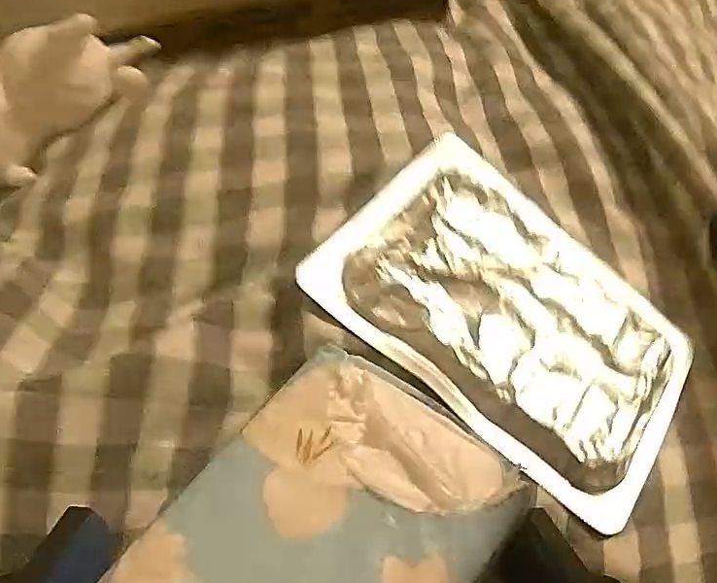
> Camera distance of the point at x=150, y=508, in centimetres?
11.5 cm
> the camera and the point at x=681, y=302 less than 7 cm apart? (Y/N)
N
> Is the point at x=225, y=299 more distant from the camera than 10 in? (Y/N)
N
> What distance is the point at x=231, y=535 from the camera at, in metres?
0.092 m
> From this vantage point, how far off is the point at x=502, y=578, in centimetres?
10.3 cm
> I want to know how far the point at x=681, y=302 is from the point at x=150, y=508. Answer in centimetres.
15.8 cm
